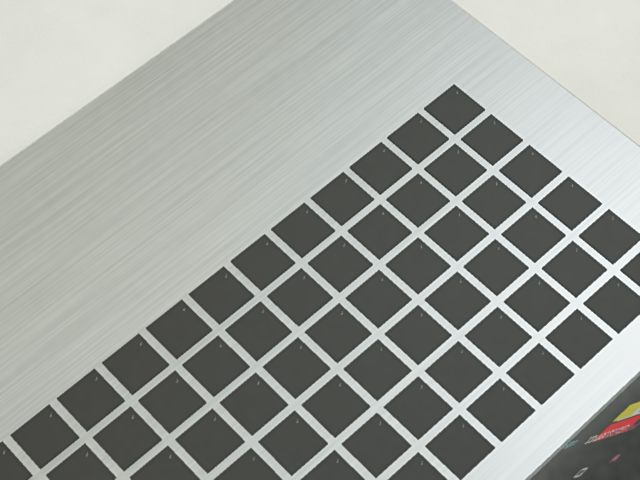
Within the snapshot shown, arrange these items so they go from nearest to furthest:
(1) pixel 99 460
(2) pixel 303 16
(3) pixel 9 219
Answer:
(1) pixel 99 460 → (3) pixel 9 219 → (2) pixel 303 16

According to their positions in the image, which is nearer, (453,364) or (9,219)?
(453,364)

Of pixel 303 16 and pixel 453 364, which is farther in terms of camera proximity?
pixel 303 16

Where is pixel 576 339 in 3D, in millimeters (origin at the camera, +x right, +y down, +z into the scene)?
(86, 33, 488)

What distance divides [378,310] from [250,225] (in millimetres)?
56

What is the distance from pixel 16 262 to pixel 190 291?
0.062 metres

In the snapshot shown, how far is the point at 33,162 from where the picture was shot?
0.530 m

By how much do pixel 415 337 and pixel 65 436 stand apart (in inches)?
4.71

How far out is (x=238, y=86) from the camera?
546 mm

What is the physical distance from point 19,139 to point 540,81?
0.197 meters

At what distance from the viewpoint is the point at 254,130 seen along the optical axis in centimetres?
53.6

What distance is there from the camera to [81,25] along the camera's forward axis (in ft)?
1.896

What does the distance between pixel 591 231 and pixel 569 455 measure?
9.9 cm

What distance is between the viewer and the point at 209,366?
485mm

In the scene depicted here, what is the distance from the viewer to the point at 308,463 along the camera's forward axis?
467 millimetres

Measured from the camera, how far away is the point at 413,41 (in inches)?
21.89

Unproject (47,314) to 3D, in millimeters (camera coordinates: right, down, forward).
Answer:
(-93, 25, 497)

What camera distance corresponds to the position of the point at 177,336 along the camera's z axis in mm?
491

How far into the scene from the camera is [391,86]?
1.788ft

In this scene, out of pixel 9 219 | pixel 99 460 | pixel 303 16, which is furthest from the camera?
pixel 303 16

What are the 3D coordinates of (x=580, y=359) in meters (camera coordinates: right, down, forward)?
(0.086, 0.040, 0.484)

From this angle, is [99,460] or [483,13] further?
[483,13]

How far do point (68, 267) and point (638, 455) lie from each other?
22.0 centimetres
